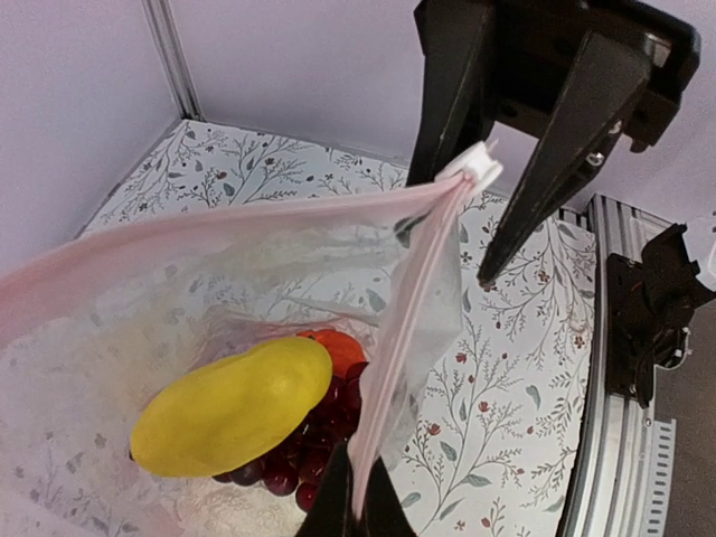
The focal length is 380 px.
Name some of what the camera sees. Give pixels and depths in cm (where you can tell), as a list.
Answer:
- zipper [404, 324]
- slider [478, 167]: 9.2 cm
- grapes [324, 449]

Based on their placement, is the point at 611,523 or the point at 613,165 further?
the point at 613,165

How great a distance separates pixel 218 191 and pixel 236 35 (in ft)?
0.82

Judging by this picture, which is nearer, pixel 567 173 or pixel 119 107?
pixel 567 173

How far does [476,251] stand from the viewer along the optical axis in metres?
0.45

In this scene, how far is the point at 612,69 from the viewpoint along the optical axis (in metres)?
0.08

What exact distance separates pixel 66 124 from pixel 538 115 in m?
0.57

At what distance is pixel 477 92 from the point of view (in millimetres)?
104

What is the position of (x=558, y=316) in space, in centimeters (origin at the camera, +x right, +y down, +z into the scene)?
(24.0, 6.2, 40.3)

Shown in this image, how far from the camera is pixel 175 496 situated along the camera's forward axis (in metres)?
0.30

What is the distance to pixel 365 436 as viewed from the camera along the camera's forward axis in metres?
0.09

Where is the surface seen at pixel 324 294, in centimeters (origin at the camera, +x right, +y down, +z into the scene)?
(-3.2, 3.4, 41.5)

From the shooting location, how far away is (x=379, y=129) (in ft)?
1.85

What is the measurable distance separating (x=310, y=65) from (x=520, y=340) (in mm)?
468

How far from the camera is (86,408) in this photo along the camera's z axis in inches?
13.57

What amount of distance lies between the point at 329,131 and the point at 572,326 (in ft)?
1.52

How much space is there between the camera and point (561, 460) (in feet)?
1.03
